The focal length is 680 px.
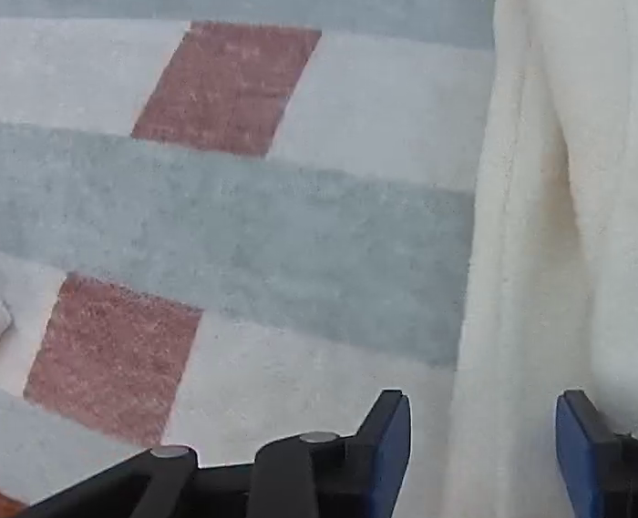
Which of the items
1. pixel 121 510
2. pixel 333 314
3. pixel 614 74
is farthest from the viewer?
pixel 333 314

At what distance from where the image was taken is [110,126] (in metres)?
0.296

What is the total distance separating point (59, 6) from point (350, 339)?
0.260m

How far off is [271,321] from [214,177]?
0.223 feet

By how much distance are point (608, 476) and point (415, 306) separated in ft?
0.442

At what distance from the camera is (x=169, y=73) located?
30.1cm

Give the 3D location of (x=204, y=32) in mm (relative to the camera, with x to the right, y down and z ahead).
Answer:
(-57, -105, 308)

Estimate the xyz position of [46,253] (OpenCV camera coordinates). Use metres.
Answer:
(-0.117, -0.003, 0.275)

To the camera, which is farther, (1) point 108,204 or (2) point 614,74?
(1) point 108,204

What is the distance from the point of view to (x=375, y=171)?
258 mm

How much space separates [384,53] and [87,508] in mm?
238

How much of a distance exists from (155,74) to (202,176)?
0.068m

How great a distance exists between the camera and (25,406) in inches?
9.84

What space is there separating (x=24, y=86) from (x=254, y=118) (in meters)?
0.140

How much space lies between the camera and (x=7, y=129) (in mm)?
313

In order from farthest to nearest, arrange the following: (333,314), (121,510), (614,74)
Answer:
1. (333,314)
2. (614,74)
3. (121,510)

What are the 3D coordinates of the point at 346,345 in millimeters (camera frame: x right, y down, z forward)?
(9, 29, 229)

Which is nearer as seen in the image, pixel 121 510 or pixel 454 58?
pixel 121 510

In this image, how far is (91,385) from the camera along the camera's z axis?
24.6 centimetres

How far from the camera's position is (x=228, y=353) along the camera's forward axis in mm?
237

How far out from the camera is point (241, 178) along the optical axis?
0.268 meters

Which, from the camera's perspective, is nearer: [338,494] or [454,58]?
[338,494]

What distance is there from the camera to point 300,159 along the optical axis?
0.268m
